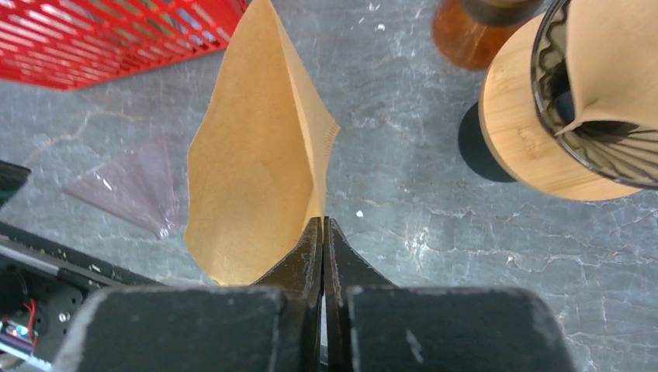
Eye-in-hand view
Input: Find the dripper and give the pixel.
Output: (520, 132)
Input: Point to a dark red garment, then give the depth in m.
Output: not in frame
